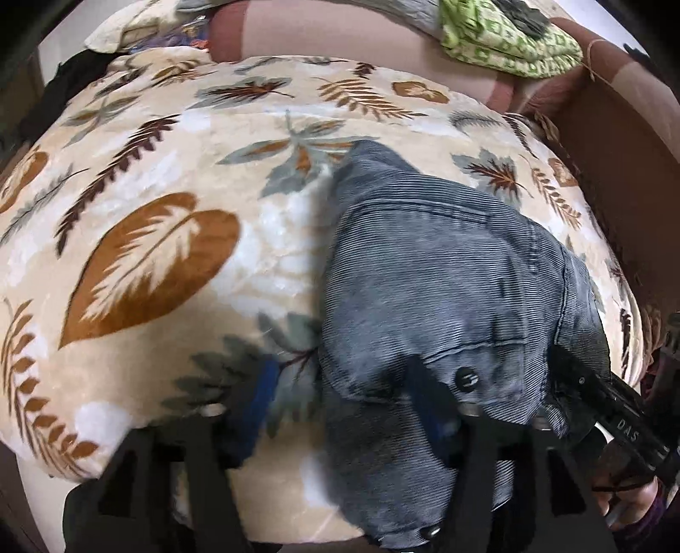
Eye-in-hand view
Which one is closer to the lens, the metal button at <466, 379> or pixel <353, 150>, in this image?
The metal button at <466, 379> is nearer.
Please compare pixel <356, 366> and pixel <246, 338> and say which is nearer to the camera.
Going with pixel <356, 366>.
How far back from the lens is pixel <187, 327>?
It's about 5.4 inches away.
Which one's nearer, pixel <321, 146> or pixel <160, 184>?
Pixel <160, 184> is nearer the lens.
